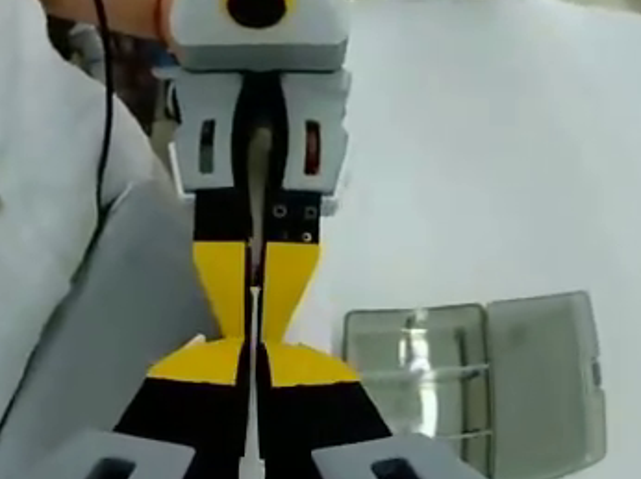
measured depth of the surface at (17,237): 0.161 meters.
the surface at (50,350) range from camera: 0.205 meters.
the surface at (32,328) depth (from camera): 0.182 meters.
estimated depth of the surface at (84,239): 0.222 meters.
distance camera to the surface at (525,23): 0.587 meters.
